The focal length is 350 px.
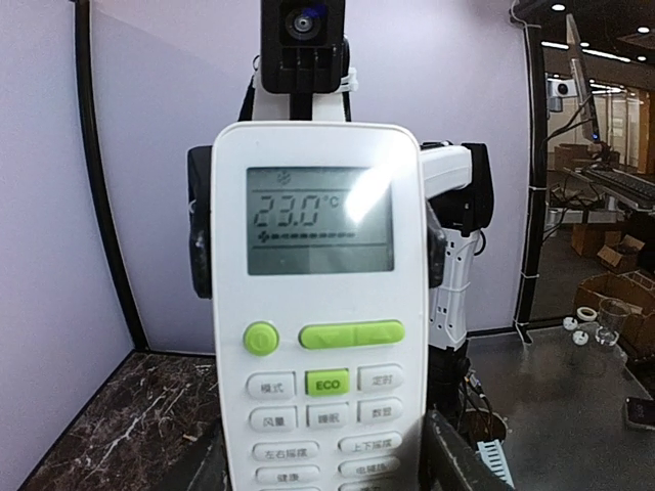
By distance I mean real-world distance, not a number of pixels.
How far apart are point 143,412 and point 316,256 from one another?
726mm

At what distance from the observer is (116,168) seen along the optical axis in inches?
29.76

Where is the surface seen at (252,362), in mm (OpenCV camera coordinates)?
(-17, 29, 83)

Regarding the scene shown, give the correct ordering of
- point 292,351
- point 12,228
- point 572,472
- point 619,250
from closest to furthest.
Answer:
1. point 292,351
2. point 572,472
3. point 12,228
4. point 619,250

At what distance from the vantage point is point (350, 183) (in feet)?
0.288

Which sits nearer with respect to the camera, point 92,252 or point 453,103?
point 453,103

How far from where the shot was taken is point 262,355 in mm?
83

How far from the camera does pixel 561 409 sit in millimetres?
500

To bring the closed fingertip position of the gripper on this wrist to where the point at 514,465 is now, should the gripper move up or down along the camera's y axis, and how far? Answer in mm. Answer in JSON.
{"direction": "down", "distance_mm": 292}

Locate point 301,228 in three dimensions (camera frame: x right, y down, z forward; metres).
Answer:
(-0.004, -0.004, 0.085)

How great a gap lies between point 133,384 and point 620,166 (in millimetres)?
1210

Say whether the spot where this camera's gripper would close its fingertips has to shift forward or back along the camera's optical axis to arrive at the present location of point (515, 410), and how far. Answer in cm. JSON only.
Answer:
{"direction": "forward", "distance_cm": 44.0}

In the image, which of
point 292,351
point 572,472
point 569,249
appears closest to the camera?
point 292,351

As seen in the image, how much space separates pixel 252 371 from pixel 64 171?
0.831 meters

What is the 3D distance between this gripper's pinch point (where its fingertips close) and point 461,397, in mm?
574

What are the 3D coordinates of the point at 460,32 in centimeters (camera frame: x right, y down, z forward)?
(28.2, -43.0, 57.4)

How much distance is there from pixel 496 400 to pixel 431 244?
63.8 centimetres

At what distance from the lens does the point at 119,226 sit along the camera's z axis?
2.651 ft

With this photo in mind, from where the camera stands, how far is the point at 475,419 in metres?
0.532

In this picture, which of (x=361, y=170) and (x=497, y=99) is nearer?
(x=361, y=170)

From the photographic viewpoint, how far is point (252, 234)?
0.277 feet

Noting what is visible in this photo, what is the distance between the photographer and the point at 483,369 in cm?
65.9

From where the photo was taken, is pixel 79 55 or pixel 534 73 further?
pixel 79 55

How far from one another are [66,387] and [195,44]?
31.60 inches

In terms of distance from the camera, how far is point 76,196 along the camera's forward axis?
2.279 ft

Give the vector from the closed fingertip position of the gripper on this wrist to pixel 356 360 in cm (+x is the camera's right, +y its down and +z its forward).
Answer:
(0.7, -2.5, -0.6)

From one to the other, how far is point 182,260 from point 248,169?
796 millimetres
